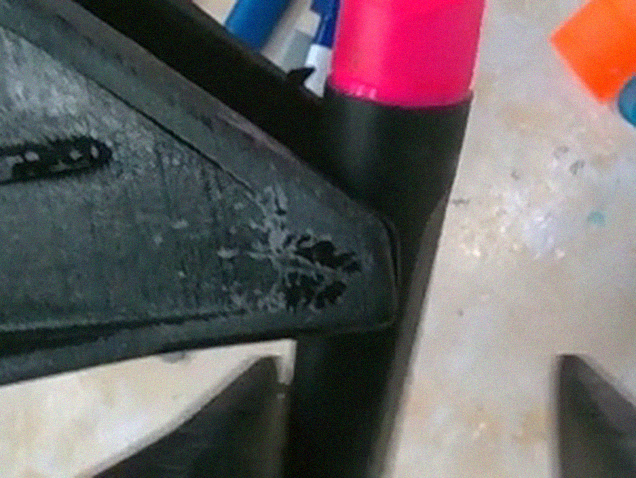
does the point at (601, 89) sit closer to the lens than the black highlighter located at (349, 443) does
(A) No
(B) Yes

(A)

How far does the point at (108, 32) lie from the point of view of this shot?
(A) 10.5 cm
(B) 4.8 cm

(A)

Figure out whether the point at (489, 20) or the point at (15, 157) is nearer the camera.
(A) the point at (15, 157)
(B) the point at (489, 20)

(A)

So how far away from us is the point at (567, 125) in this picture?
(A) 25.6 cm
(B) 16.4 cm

(A)

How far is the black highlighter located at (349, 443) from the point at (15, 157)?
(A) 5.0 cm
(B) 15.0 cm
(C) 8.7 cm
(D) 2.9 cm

(A)

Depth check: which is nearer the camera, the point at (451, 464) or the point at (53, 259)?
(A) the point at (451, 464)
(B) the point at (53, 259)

(B)

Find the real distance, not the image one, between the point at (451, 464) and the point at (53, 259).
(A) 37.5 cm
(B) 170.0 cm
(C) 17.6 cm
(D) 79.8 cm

(C)

